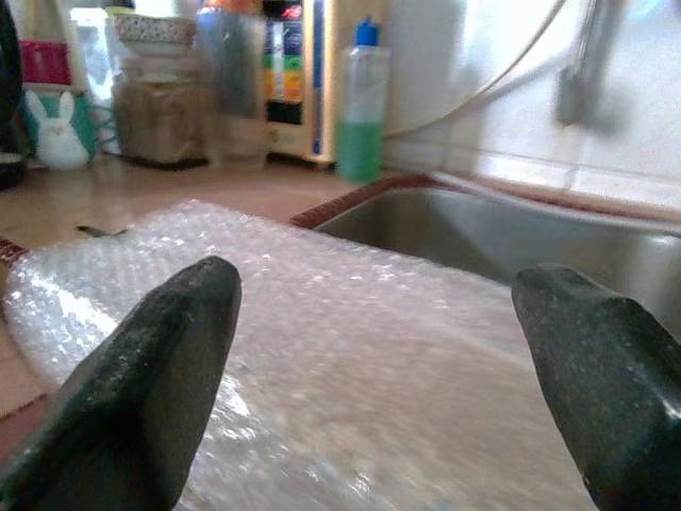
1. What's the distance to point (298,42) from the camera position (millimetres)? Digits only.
572
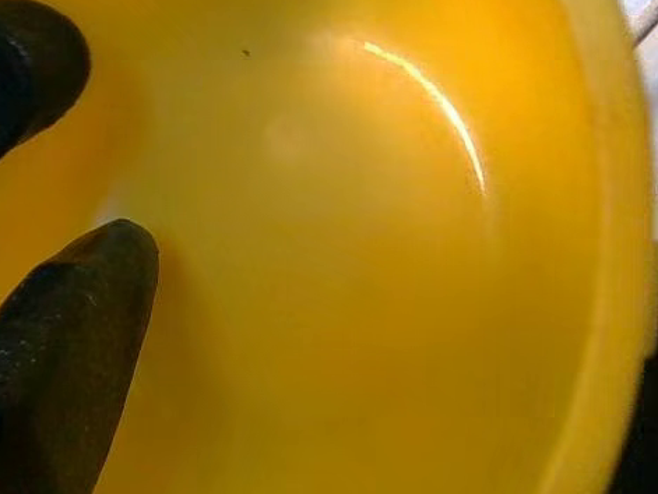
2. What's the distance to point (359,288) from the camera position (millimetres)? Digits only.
102
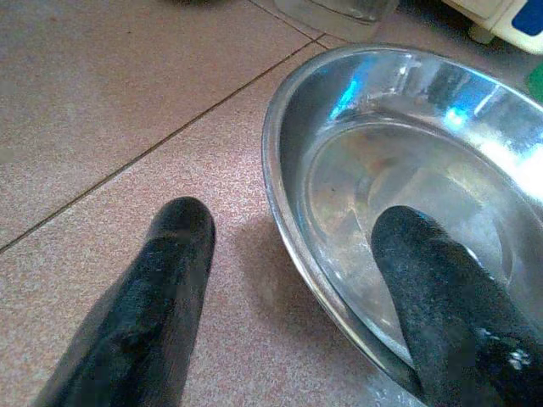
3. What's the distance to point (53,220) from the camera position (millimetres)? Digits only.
117
